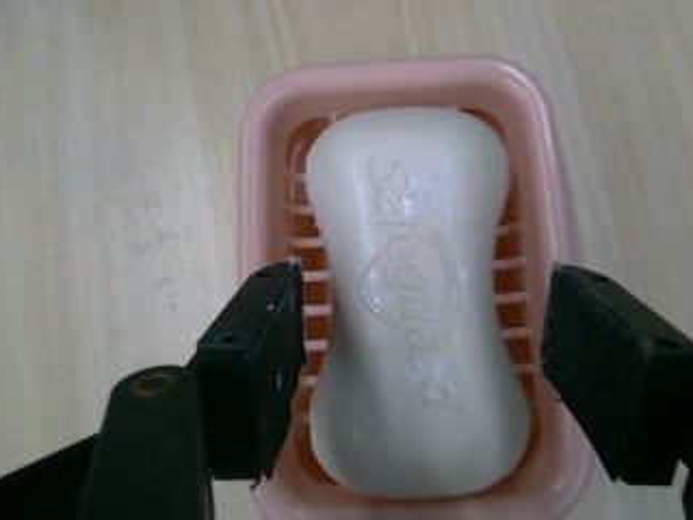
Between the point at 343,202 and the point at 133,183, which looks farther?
the point at 133,183

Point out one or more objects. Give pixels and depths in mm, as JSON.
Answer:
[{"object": "glossy pink plastic soap dish", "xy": [544, 163], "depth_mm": 120}]

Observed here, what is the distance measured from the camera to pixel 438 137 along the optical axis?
0.107 meters

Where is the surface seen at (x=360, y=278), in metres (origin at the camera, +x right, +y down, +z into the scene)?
(0.003, 0.004, 0.105)

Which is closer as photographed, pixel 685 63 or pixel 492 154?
pixel 492 154

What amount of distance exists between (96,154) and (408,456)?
0.142 m

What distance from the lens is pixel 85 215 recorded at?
163 mm

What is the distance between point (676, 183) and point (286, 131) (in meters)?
0.127

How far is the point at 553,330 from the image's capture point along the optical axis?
9.0 centimetres

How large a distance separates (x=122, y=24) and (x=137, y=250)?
0.083m

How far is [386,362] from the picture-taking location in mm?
100

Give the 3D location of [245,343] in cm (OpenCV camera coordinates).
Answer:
(-1.4, 1.2, 6.8)

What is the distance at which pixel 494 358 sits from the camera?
0.329ft

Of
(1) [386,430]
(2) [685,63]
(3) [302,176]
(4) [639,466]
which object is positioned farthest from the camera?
(2) [685,63]

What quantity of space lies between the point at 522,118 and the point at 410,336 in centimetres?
6.7

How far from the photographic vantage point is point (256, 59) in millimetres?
166

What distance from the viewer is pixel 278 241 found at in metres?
0.122

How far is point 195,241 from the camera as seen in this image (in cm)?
15.8
